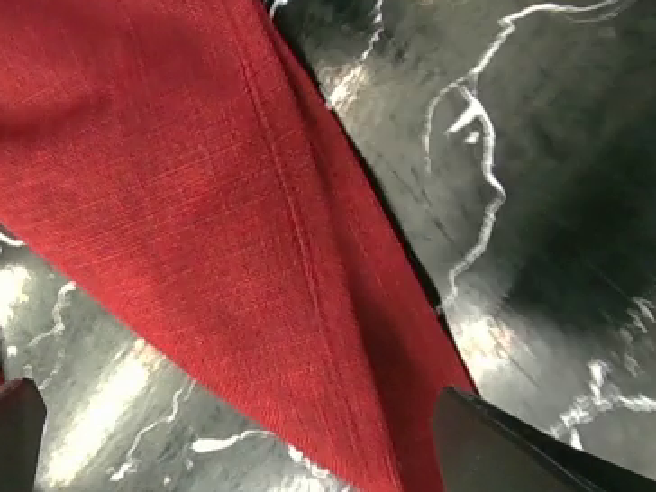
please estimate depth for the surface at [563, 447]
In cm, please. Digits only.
10.8
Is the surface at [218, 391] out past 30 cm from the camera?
No
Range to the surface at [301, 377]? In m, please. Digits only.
0.182
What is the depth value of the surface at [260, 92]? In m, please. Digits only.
0.180
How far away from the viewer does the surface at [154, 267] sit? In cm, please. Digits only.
18.8
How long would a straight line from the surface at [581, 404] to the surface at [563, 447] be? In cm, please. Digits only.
7.3
